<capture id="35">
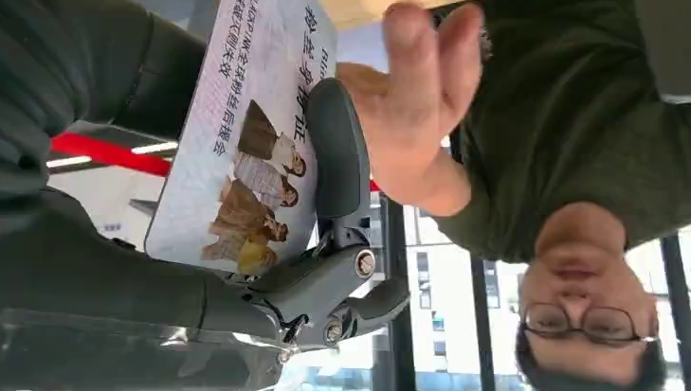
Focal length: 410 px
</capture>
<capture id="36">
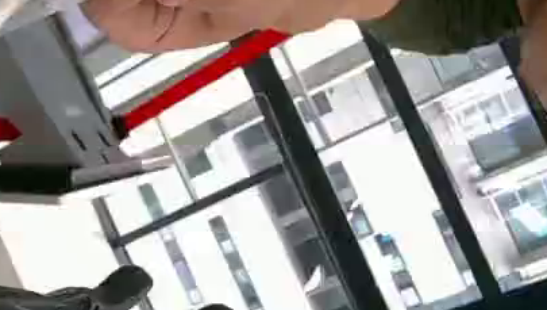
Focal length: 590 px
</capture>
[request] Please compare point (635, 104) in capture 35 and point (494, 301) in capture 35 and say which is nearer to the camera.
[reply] point (635, 104) in capture 35
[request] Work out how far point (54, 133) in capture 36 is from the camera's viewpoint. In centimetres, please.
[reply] 113.9 cm
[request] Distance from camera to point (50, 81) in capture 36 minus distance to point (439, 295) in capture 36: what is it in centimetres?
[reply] -241.9 cm
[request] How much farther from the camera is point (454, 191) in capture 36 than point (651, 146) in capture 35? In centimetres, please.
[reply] 296.5 cm
